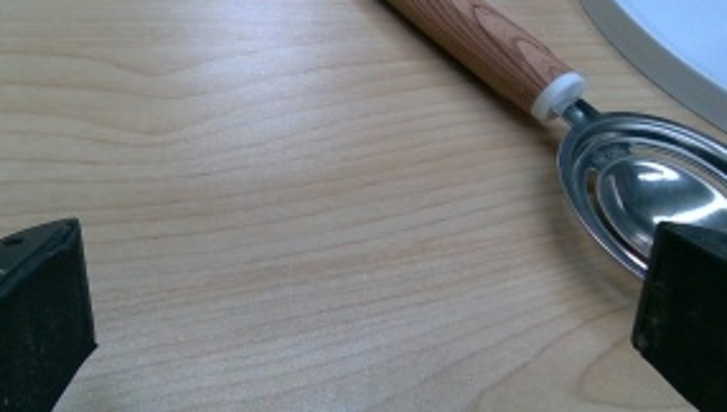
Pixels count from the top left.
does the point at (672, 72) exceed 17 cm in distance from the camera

yes

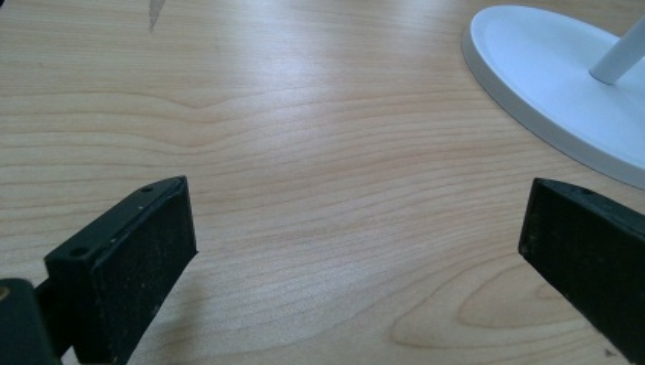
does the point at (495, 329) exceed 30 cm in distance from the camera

no

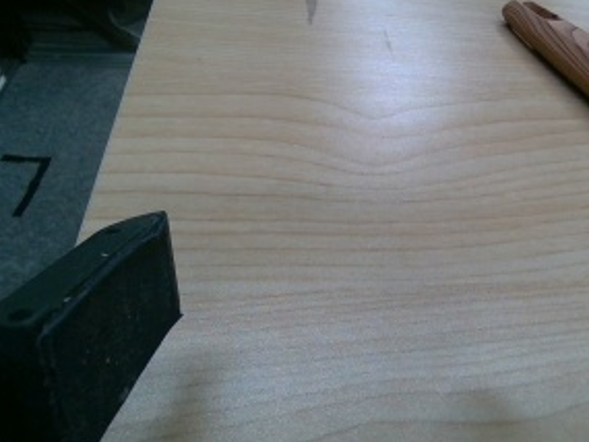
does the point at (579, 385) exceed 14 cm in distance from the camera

no

